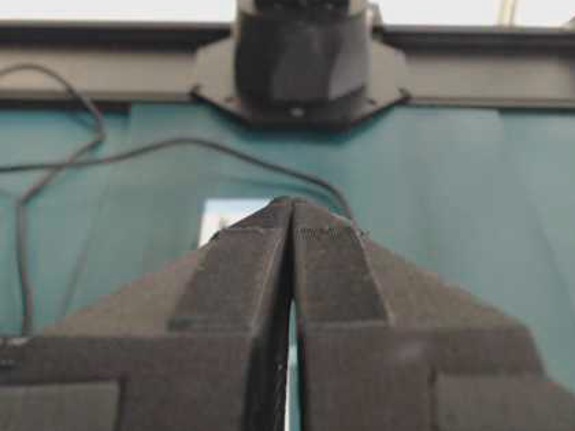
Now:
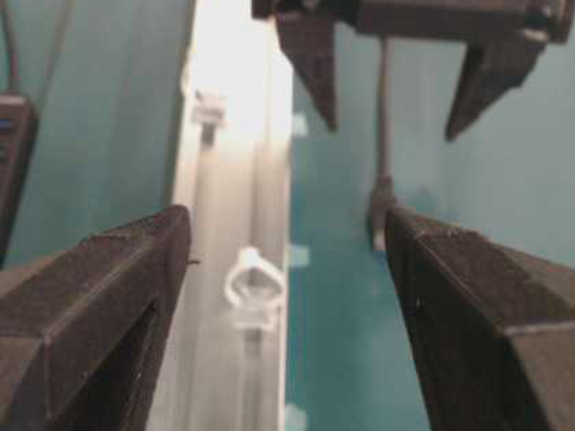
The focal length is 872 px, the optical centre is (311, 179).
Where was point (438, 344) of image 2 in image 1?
on the gripper
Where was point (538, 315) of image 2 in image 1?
on the gripper
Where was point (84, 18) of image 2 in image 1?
[95, 272]
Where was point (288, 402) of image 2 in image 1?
out of view
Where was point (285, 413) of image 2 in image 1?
out of view
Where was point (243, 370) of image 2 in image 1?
out of view
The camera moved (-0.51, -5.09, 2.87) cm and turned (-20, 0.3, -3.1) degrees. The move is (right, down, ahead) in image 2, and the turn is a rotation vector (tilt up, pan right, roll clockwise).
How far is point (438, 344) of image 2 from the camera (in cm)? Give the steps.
Match in image 1: it moves with the camera, so can't triangulate
Estimated depth ≈ 13.2 cm
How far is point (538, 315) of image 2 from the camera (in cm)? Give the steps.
Match in image 1: it moves with the camera, so can't triangulate
Estimated depth ≈ 10.0 cm
